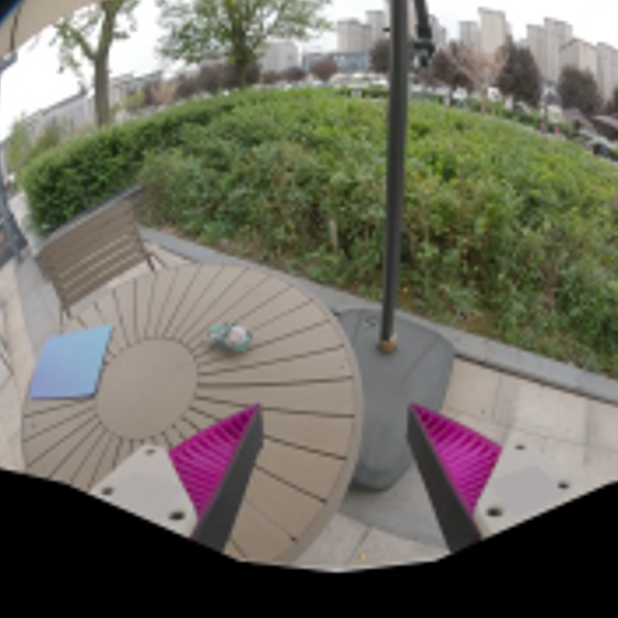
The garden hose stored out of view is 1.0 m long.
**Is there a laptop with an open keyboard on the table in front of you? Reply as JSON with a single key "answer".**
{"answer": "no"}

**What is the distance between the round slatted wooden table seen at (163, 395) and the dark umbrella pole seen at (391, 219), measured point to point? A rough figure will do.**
That's roughly 77 cm.

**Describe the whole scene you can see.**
An outdoor seating area has a round slatted table with a flat blue item and a small teal and pale object on it, and a slatted chair beside it. A dark pole rises from a heavy grey base next to the table, and my gripper's two fingers with magenta ribbed inner parts reach in from below. Behind the table are a green hedge, trees and tall buildings under a pale sky.

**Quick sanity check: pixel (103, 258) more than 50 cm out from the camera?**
yes

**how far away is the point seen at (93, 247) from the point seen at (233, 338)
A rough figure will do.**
The distance is about 96 cm.

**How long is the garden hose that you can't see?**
1.0 m long

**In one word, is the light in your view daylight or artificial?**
Daylight

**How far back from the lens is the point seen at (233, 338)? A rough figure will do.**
Maybe 56 cm.

